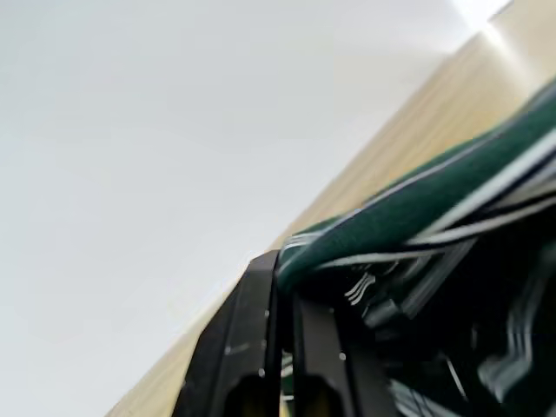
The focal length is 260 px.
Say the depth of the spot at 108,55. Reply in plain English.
Roughly 504 millimeters from the viewpoint.

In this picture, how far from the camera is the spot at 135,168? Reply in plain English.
Around 551 millimeters.

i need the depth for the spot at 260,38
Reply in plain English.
It's about 566 millimeters away.

